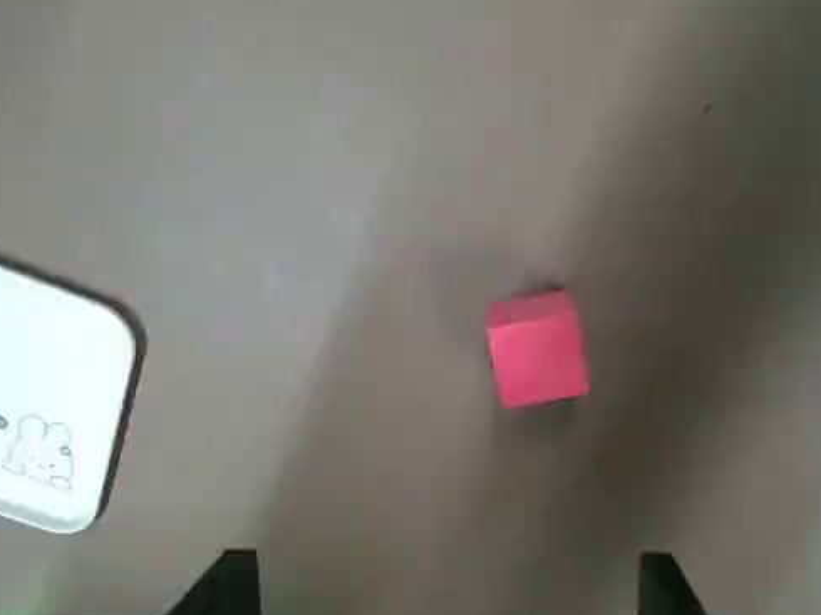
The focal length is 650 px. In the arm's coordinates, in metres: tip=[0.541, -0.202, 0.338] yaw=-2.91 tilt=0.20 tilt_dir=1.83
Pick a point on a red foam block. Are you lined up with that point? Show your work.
Red foam block: at (538, 347)
Where the gripper would land: (480, 272)
Gap right in the picture ≈ 0.039 m
Gap up in the picture ≈ -0.037 m
Picture right, in the arm's axes = (cos(yaw), sin(yaw)) = (cos(-2.91), sin(-2.91)) = (-0.973, -0.230)
Picture up, in the arm's axes = (-sin(yaw), cos(yaw)) = (0.230, -0.973)
Move = gap right * picture right + gap up * picture up = 0.039 * (-0.973, -0.230) + (-0.037) * (0.230, -0.973) = (-0.046, 0.027) m
Goal = tip + move = (0.541, -0.202) + (-0.046, 0.027) = (0.495, -0.175) m
Length of the move = sqrt((-0.046)^2 + 0.027^2) = 0.053 m
Lined up (within 0.02 m)? 0.053 >= 0.02, so no
